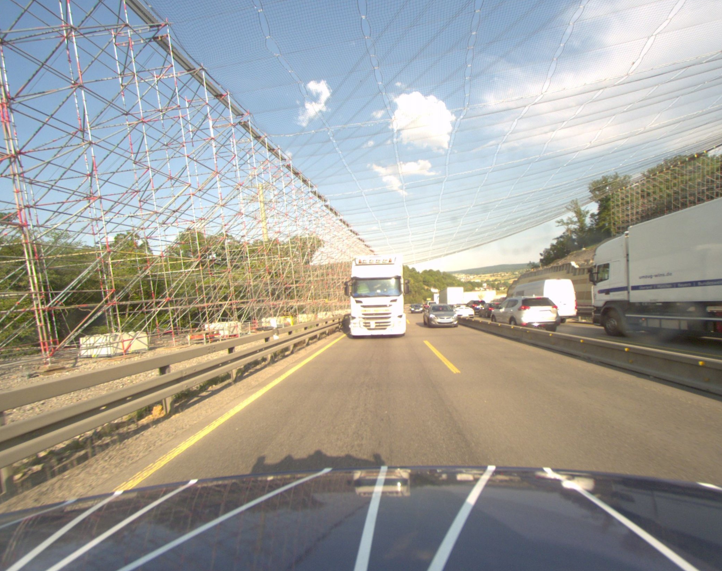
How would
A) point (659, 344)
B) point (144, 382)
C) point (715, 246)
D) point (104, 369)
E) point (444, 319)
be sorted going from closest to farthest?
1. point (144, 382)
2. point (715, 246)
3. point (659, 344)
4. point (104, 369)
5. point (444, 319)

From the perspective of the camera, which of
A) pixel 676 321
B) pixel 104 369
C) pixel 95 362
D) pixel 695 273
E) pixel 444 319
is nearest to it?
pixel 695 273

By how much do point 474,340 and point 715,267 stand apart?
7.29 meters

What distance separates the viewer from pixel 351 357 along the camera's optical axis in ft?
32.6

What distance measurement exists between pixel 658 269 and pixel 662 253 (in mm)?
518

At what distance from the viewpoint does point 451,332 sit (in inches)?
641

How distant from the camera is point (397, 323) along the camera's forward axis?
1449 centimetres

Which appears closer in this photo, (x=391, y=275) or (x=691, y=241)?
(x=691, y=241)

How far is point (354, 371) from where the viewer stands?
7.76 meters

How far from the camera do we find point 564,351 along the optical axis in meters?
8.17

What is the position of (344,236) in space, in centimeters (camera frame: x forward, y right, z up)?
(5585, -254, 832)

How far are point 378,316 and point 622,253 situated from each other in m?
9.51

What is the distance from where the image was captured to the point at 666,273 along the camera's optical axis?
900 centimetres

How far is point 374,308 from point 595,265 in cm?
941

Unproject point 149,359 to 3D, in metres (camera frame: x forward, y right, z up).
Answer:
(12.99, -8.21, -2.96)

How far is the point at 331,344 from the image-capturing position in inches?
533

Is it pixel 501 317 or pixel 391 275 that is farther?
pixel 501 317

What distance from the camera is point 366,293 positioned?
14865 millimetres

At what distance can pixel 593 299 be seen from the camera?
12.5 metres

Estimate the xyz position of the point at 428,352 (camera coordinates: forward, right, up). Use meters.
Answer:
(10.30, 2.31, -2.22)

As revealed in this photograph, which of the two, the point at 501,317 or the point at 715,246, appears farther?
the point at 501,317

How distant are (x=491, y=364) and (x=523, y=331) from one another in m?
3.86

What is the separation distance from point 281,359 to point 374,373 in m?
3.86
